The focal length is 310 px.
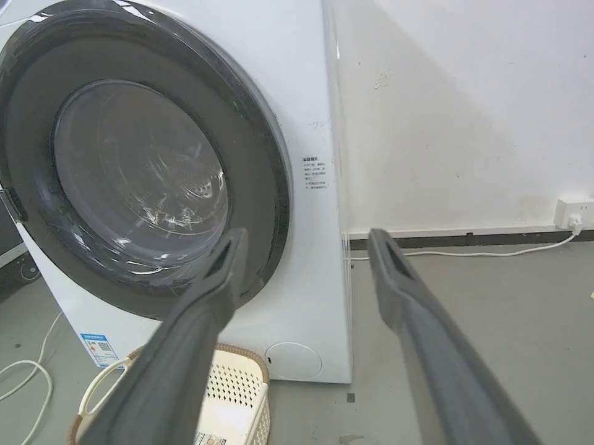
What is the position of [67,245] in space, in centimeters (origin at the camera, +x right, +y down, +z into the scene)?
(-40.3, 4.0, 52.5)

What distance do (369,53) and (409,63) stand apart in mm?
113

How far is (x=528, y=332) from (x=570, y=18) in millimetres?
772

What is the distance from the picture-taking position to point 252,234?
440 mm

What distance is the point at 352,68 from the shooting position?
83.1cm

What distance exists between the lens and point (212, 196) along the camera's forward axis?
501 mm

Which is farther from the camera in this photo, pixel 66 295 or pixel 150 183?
pixel 66 295

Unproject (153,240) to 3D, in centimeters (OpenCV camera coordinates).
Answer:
(-27.1, 3.4, 57.4)

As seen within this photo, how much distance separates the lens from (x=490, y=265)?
91.1 centimetres

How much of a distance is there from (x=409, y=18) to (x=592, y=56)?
480 mm

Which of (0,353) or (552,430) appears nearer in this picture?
(552,430)

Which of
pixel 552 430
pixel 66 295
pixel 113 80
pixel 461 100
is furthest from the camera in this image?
pixel 461 100

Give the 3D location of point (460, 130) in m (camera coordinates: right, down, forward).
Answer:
(0.467, -0.266, 0.857)

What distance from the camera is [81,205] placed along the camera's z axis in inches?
20.99

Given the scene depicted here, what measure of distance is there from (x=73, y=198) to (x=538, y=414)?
91.8 cm

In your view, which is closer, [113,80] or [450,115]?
[113,80]

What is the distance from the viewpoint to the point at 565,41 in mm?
720

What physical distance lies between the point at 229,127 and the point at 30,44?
0.28 m

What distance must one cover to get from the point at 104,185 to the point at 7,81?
195 millimetres

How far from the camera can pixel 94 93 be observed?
446 mm

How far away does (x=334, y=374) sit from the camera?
23.77 inches

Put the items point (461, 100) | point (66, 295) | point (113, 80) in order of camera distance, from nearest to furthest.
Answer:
point (113, 80) < point (66, 295) < point (461, 100)

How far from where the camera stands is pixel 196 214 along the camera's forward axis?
0.53 metres
